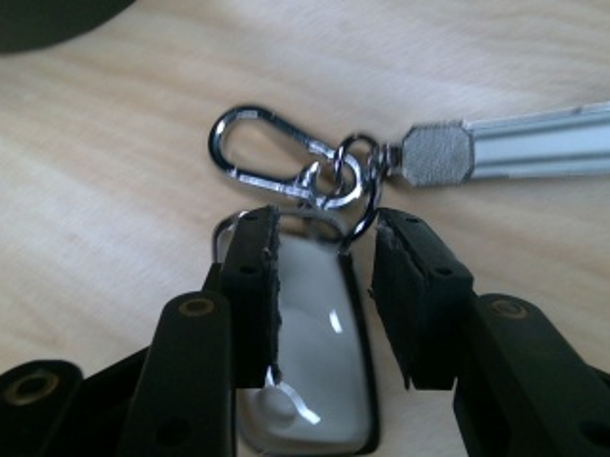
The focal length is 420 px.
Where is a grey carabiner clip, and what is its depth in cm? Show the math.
Location: (298, 187)
Edge pixels: (213, 125), (357, 197)
Size in the image = sqrt((357 - 213)**2 + (197 - 125)**2) = 161 px
Physical size ~ 4.6 cm
Depth = focal length * physical size / size in the image = 420 * 4.6 / 161 = 12.0 cm
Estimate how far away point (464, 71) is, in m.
0.115
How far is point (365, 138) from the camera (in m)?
0.117
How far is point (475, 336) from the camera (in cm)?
6.8
